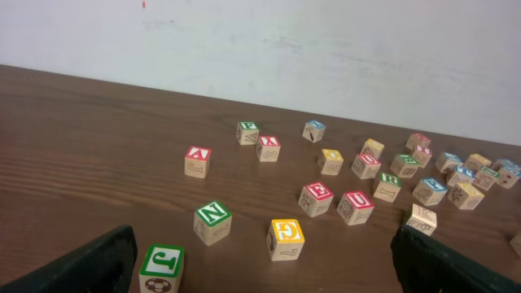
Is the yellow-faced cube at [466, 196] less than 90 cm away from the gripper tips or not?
Yes.
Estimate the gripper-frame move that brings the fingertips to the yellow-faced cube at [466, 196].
Right by 31.3 cm / down by 17.4 cm / forward by 25.8 cm.
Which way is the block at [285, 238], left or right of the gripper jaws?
Right.
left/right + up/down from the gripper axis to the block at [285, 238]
Right by 2.3 cm / down by 12.8 cm.
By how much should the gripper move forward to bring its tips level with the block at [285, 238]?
12.7 cm.
